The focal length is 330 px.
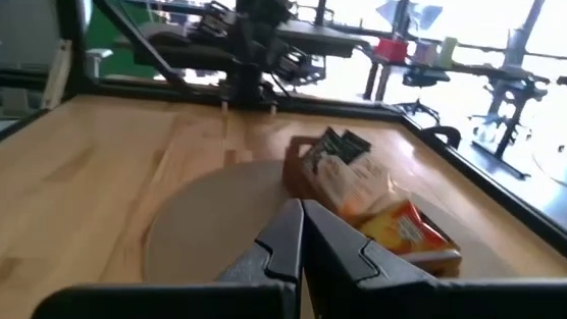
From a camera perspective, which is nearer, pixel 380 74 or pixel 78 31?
pixel 78 31

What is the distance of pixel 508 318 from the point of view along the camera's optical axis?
36 millimetres

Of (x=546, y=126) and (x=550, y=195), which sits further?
(x=546, y=126)

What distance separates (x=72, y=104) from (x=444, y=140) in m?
0.740

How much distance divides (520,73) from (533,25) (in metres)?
1.415

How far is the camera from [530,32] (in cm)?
349.7

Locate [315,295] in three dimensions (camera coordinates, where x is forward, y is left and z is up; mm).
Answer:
(86, -8, -35)

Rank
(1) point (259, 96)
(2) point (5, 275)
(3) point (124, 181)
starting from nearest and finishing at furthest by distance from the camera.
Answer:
(2) point (5, 275) → (3) point (124, 181) → (1) point (259, 96)

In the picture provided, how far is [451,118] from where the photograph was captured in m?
3.777

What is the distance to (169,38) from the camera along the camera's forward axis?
95.0cm

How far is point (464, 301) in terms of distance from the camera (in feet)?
0.116

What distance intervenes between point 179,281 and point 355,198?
184 mm

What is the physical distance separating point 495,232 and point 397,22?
3.562 m

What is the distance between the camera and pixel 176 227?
13.38 inches

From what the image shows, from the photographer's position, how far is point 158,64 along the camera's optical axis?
2.311ft

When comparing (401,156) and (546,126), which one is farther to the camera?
(546,126)

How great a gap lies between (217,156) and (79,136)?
0.215 m

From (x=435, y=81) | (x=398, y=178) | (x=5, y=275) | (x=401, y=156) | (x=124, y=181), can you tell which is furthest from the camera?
(x=435, y=81)

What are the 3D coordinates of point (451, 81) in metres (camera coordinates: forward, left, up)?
(3.691, -1.858, 0.872)

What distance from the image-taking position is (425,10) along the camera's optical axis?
3.446 meters

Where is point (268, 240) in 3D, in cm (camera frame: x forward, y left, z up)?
(7.5, 0.3, -1.8)

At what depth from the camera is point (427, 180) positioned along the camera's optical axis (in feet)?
1.758

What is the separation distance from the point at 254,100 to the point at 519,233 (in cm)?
52.4
